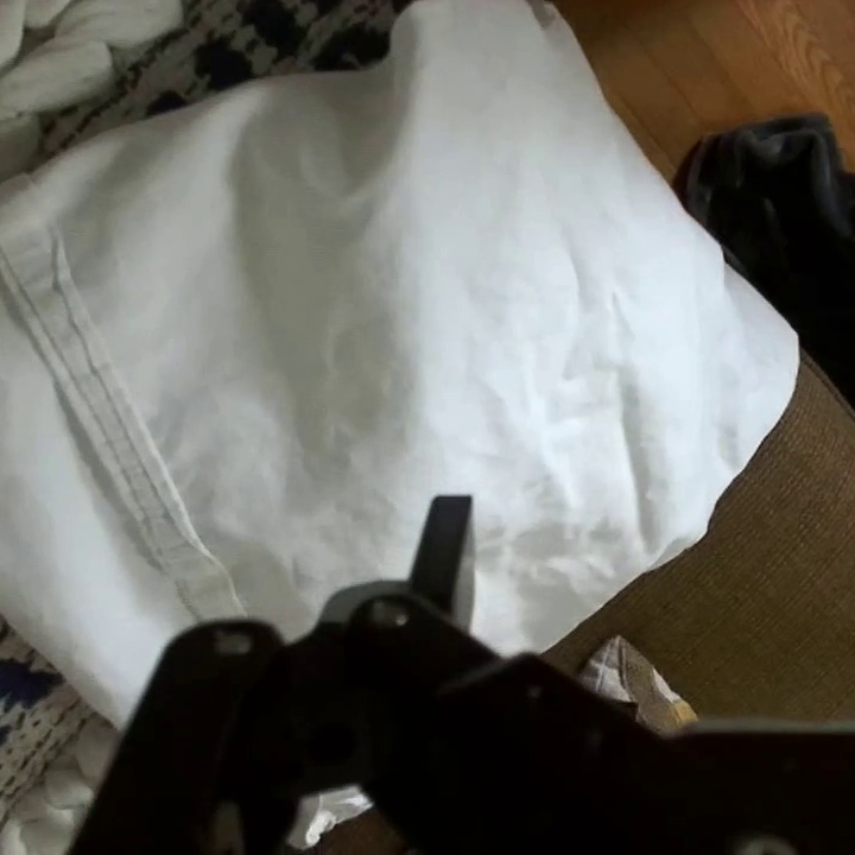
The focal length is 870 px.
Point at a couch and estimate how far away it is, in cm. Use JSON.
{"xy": [797, 570], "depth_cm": 48.1}
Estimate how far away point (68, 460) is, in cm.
21.8
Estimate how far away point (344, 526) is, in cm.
24.2
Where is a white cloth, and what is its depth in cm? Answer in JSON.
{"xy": [344, 298], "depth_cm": 22.5}
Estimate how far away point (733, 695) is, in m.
0.485
